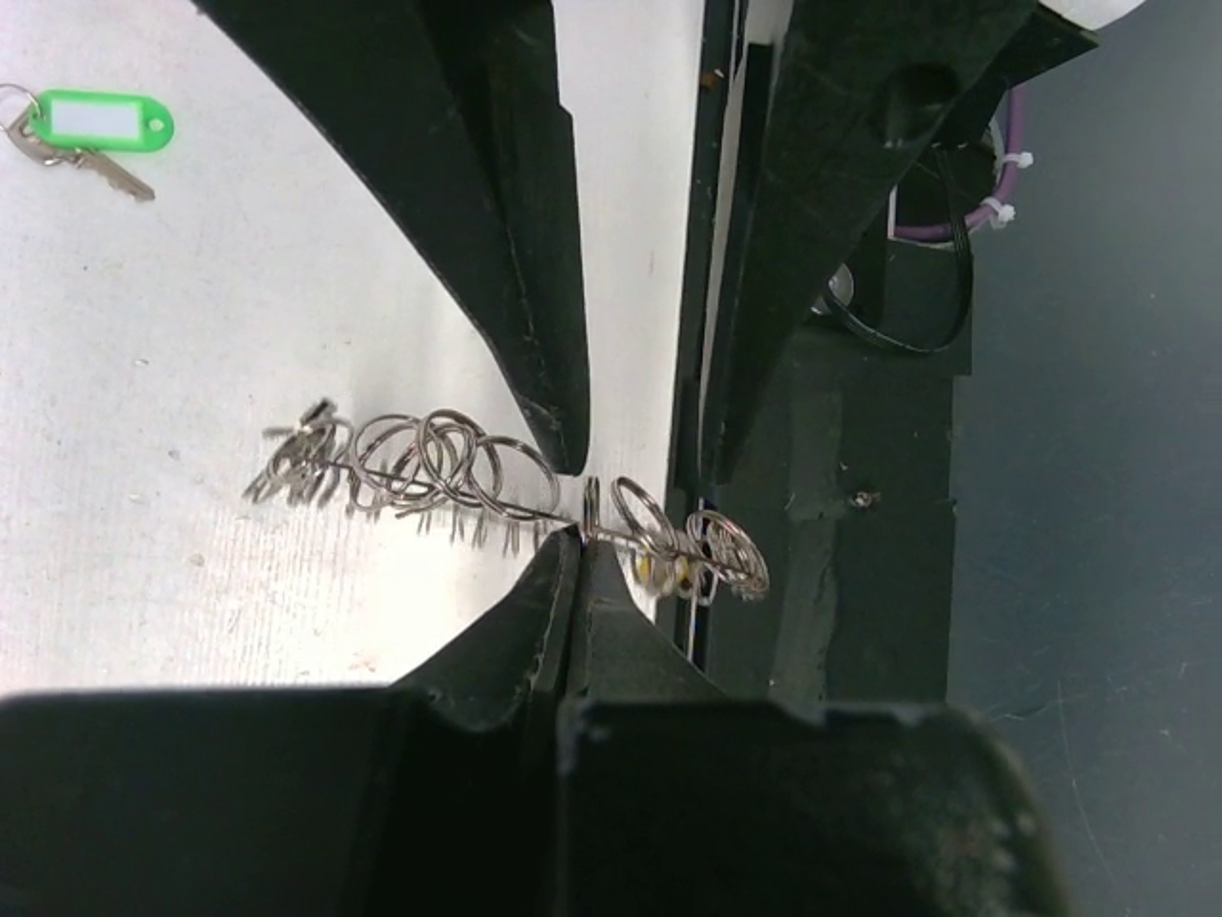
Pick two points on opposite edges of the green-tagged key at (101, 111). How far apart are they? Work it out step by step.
Physical span ≈ 2.2 cm
Opposite edges: (99, 147), (103, 92)
Apparent span = √((103 − 99)² + (147 − 92)²) = 55 px
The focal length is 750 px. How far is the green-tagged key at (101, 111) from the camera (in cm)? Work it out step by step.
Depth = focal length × physical span ÷ apparent span = 750 × 2.2 ÷ 55 = 30.0 cm
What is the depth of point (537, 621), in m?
0.099
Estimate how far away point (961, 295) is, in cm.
38.9
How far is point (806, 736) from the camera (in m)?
0.032
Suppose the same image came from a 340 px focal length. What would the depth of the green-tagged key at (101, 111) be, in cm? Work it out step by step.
Depth = focal length × physical span ÷ apparent span = 340 × 2.2 ÷ 55 = 13.6 cm
